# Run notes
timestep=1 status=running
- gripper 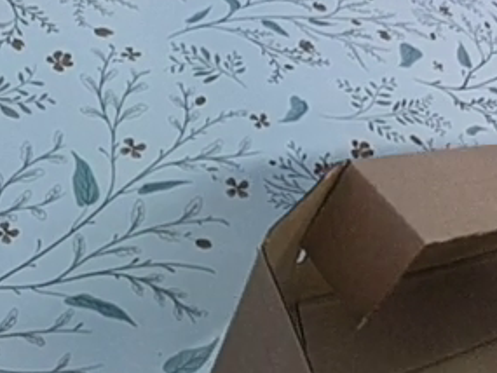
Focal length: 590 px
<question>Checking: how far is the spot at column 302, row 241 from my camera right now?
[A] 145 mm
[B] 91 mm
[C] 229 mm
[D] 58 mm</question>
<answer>C</answer>
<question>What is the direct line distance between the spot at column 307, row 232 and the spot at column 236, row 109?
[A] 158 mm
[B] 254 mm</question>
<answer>A</answer>
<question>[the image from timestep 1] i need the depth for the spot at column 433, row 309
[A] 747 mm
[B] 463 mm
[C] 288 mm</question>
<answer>C</answer>
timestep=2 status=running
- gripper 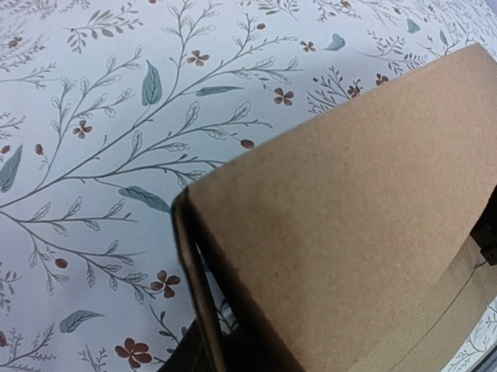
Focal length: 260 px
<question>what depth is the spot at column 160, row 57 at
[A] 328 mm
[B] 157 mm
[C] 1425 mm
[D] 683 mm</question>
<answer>B</answer>
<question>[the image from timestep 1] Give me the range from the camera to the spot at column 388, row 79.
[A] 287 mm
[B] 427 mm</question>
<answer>B</answer>
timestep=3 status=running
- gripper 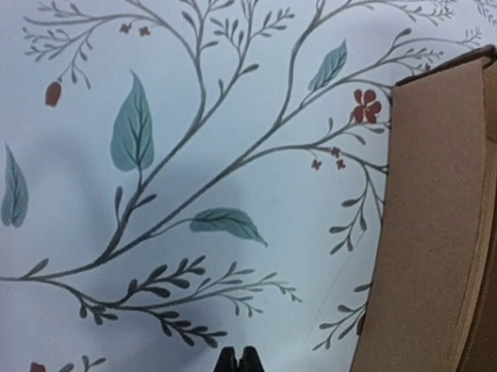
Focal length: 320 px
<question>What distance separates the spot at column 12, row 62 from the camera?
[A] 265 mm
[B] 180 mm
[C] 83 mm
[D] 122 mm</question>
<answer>C</answer>
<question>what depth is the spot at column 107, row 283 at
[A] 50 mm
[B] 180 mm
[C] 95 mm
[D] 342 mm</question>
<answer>C</answer>
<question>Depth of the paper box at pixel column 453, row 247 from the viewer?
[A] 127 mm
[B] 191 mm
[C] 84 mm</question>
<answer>C</answer>
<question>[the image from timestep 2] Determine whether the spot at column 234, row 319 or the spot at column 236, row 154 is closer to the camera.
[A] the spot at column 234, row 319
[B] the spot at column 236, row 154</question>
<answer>A</answer>
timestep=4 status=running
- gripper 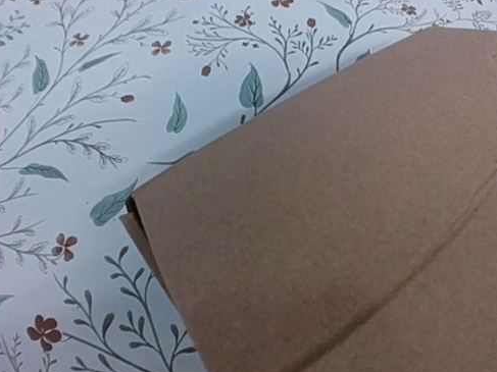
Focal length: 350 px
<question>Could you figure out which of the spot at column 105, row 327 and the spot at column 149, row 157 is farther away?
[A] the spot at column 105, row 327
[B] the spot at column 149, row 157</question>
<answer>B</answer>
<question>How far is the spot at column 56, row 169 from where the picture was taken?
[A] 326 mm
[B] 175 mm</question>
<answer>B</answer>
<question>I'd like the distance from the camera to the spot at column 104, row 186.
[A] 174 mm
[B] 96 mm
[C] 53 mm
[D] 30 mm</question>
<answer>A</answer>
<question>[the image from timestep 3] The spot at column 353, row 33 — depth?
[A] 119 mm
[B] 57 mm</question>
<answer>A</answer>
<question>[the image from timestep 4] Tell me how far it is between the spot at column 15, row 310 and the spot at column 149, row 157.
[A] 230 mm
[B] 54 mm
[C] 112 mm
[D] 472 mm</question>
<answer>C</answer>
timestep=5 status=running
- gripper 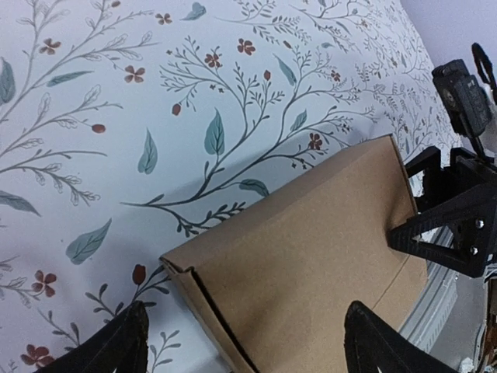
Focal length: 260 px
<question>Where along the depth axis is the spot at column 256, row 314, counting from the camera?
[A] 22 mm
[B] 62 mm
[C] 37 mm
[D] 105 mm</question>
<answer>D</answer>
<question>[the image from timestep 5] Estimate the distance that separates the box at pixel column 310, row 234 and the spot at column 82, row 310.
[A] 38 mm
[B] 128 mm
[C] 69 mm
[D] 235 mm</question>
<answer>B</answer>
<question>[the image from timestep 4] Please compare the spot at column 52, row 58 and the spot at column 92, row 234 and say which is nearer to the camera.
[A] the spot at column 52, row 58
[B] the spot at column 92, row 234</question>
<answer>B</answer>
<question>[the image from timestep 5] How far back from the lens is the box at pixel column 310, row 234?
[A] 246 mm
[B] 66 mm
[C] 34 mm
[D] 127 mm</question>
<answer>D</answer>
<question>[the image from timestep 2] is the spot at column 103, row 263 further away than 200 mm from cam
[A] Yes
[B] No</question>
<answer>B</answer>
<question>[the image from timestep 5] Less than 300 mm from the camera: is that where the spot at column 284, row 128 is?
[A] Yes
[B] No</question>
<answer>A</answer>
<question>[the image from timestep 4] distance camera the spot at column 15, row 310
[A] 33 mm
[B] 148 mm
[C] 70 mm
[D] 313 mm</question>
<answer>B</answer>
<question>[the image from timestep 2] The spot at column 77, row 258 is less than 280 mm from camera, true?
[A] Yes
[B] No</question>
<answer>A</answer>
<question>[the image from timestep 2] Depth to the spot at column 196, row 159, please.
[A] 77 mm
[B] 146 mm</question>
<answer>B</answer>
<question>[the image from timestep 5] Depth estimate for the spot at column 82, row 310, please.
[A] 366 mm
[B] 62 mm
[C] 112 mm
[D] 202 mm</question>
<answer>C</answer>
